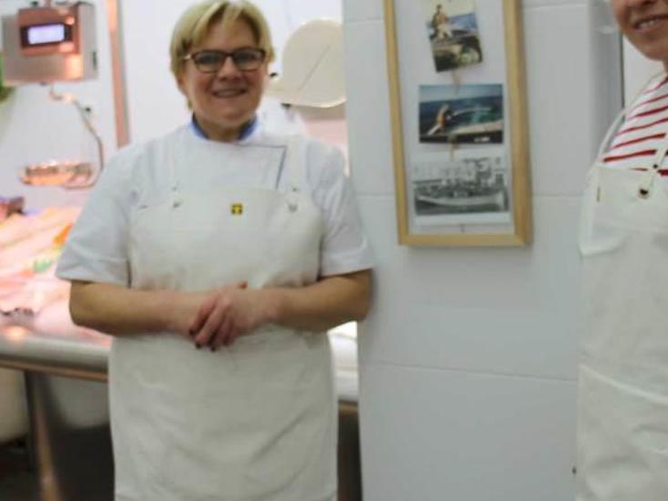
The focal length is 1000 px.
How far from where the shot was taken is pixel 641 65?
6.49ft

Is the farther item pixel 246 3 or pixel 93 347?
pixel 93 347

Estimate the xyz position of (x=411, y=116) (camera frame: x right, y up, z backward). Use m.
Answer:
(0.15, 0.26, -1.93)

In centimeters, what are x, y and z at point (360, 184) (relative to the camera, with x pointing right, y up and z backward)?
(5, 13, -204)

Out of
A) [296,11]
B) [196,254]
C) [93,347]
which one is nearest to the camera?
[196,254]

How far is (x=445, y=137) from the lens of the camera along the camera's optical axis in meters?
1.90

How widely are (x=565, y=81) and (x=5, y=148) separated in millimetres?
3896

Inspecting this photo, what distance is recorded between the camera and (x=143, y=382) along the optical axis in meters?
1.96

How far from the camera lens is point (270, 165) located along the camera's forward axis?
1951 mm

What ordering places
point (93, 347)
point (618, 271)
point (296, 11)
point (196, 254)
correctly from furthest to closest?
point (296, 11)
point (93, 347)
point (196, 254)
point (618, 271)

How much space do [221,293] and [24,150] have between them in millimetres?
3562

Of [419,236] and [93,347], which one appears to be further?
[93,347]

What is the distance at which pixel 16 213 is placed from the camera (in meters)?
4.17

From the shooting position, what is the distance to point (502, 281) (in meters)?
1.92

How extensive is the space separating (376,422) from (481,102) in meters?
0.70

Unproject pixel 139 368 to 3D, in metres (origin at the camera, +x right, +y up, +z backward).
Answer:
(-0.38, -0.23, -1.96)

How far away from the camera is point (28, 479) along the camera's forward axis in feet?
13.6

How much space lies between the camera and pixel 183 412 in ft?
6.32

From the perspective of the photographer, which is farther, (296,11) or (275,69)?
(296,11)

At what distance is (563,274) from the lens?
1.86 meters

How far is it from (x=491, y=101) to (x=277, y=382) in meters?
0.67

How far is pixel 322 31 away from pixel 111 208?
33.1 inches

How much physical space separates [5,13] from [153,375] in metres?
3.48
